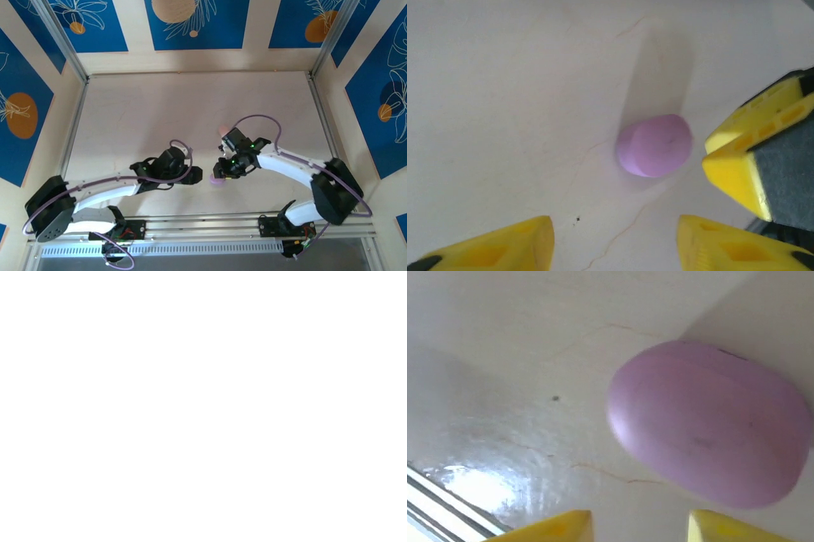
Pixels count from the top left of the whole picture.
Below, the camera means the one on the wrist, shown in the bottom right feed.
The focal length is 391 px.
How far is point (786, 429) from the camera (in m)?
0.100
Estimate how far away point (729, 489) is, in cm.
10.9
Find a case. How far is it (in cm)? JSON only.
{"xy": [709, 423], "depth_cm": 10.6}
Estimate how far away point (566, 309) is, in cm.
14.7
